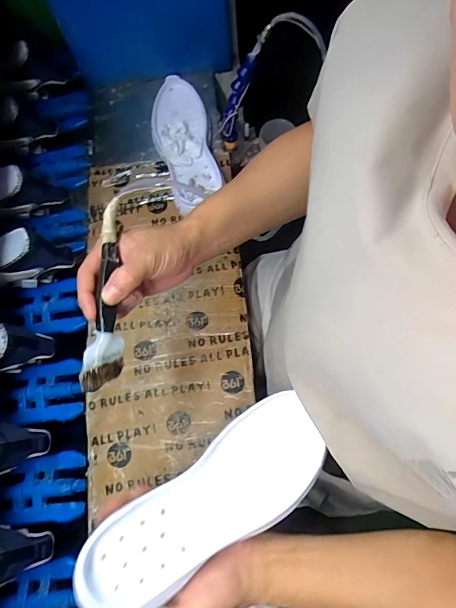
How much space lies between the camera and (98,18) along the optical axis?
0.750 meters

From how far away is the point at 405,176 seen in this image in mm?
216

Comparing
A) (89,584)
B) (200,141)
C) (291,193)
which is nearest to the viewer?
(89,584)

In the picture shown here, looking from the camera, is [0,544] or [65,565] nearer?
[0,544]

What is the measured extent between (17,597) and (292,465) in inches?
17.62

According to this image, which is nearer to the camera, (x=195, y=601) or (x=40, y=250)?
(x=195, y=601)

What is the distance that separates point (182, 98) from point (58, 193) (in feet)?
0.925

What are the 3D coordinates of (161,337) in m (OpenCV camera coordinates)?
(-0.101, 0.051, 0.602)

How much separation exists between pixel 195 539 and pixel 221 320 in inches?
11.97

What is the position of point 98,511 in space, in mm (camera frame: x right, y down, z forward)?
(-173, 277, 531)

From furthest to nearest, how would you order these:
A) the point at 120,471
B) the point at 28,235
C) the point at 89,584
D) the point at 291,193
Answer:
the point at 28,235, the point at 120,471, the point at 291,193, the point at 89,584

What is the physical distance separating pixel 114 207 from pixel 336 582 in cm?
40.5

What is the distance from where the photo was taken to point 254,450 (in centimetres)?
41.3

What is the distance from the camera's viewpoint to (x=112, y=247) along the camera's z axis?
1.238ft

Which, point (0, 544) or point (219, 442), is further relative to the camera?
point (0, 544)

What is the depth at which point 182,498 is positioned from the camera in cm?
39.5

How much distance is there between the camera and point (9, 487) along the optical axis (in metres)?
0.590

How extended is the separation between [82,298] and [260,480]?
0.249 metres

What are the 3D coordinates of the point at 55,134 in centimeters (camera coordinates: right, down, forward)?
(-33.4, -32.8, 76.9)

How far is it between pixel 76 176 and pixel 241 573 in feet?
2.280

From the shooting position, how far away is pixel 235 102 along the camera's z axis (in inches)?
25.03

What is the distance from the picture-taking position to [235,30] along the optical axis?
2.387ft

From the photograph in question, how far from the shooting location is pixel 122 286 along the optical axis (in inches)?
14.05
